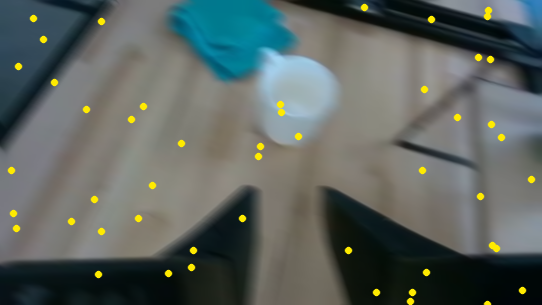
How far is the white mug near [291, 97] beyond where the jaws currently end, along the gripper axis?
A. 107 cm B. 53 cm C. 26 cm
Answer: C. 26 cm
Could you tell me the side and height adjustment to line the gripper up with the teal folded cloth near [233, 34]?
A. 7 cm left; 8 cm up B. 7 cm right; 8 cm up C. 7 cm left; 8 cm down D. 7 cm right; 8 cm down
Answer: A. 7 cm left; 8 cm up
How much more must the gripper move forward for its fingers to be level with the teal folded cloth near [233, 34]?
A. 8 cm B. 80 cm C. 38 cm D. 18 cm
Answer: C. 38 cm
